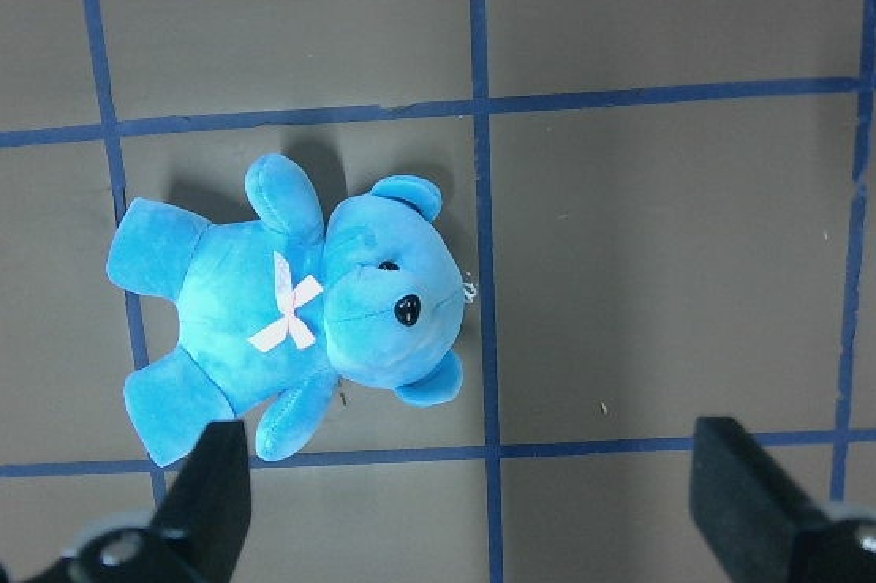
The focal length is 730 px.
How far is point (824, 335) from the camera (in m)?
0.48
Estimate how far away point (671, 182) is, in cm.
46.5
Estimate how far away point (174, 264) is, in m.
0.43
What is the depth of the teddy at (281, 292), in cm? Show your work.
True size ≈ 15.5 cm
Edges: (247, 172), (319, 424)
Size in pixels = √((319 - 247)² + (424 - 172)²) = 262 px
Distance from the camera = focal length · true size / size in pixels = 730 · 15.5 / 262 = 43.2 cm
